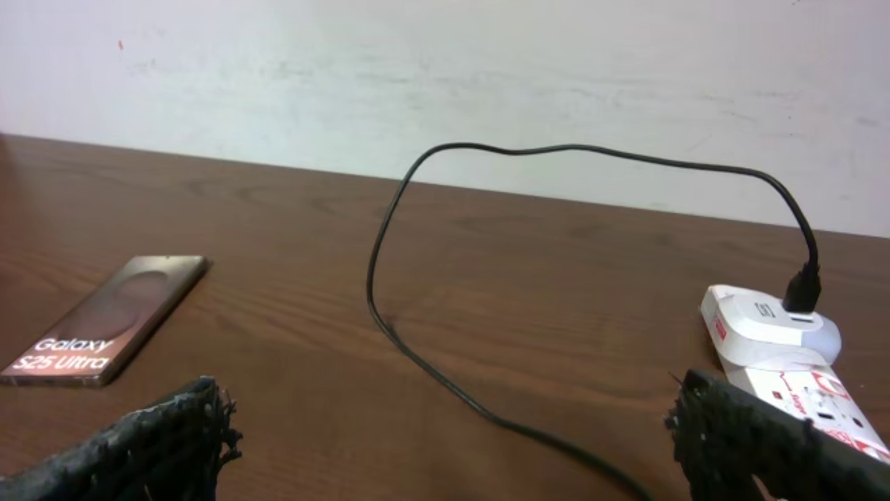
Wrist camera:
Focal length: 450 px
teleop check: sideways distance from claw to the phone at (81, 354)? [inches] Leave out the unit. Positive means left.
10
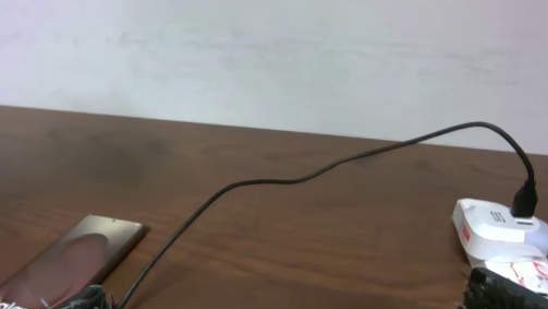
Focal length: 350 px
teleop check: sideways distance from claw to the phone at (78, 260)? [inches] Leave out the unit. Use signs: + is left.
7
